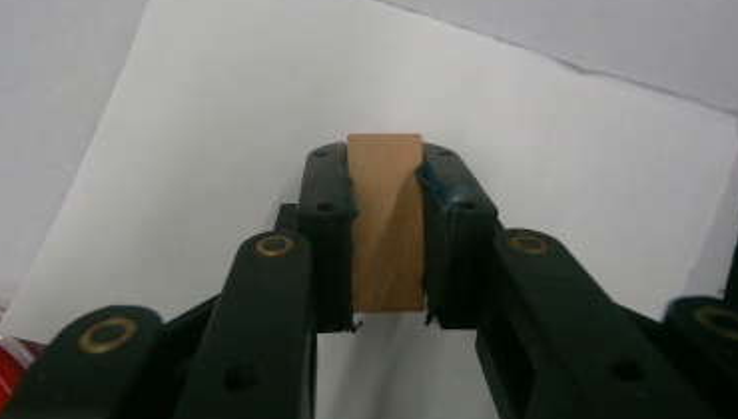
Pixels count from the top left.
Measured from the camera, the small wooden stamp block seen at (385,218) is 98 millimetres away.
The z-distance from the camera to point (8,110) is 107 millimetres.
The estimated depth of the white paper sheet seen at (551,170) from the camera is 111 millimetres.
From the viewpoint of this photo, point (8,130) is 107 millimetres away.
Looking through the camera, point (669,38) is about 115 millimetres away.
